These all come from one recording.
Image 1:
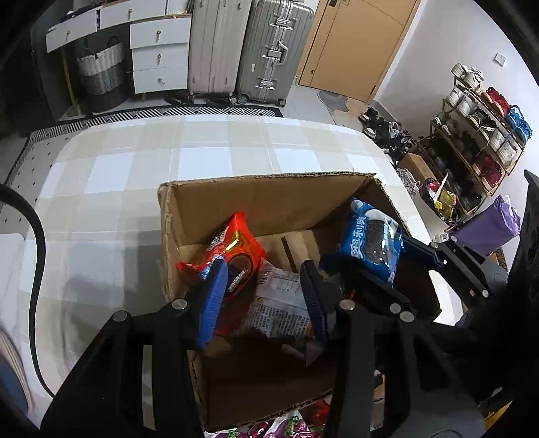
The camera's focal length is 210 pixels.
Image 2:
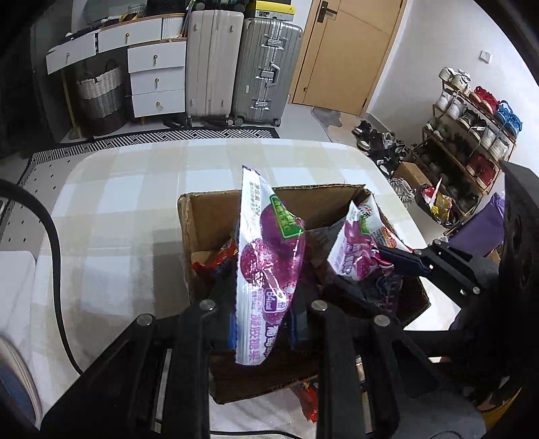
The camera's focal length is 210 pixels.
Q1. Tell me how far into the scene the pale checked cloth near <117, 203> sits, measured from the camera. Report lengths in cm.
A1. 26.9 centimetres

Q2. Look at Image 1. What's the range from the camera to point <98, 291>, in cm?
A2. 16.4 centimetres

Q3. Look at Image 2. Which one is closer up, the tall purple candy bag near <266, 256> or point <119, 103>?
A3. the tall purple candy bag near <266, 256>

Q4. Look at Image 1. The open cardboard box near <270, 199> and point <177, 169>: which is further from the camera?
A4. point <177, 169>

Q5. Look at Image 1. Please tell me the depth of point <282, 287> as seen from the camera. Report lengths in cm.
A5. 15.9 centimetres

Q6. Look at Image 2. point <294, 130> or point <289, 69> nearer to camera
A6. point <289, 69>

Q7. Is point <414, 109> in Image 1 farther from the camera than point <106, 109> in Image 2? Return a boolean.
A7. true

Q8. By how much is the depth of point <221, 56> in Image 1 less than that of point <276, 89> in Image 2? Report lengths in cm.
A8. 24.7 centimetres

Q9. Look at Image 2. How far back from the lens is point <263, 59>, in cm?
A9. 111.3 centimetres

